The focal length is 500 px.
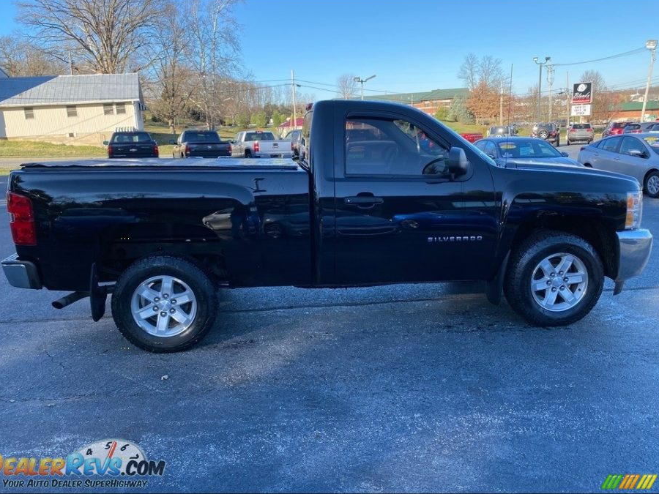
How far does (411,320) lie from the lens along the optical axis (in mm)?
4801

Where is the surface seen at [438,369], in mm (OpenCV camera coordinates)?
(830, 927, 3812)

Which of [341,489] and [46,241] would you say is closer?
[341,489]

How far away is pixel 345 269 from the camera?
14.0 feet

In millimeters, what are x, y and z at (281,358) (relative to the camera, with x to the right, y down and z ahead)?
(-388, 900, 4055)

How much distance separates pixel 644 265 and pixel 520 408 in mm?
2227

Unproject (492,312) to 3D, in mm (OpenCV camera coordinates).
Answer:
(1615, 653, 4987)

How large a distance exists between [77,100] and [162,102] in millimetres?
13220

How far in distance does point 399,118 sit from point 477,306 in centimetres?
214

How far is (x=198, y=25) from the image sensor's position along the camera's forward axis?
136ft

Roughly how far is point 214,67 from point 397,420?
44.1m

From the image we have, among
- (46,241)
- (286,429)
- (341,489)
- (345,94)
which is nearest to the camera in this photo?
(341,489)

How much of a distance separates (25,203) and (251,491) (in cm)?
279

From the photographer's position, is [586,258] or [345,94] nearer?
[586,258]

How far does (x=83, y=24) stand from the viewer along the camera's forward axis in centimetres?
4962

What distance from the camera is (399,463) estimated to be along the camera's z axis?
109 inches

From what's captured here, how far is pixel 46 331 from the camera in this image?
469cm

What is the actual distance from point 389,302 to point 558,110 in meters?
76.3

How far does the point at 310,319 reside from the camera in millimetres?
4896

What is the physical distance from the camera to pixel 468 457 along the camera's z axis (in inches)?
110

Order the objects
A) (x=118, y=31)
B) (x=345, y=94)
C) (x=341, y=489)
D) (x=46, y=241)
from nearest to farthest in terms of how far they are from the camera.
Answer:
(x=341, y=489) → (x=46, y=241) → (x=345, y=94) → (x=118, y=31)

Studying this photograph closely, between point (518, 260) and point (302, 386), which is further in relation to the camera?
point (518, 260)

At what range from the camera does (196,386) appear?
143 inches
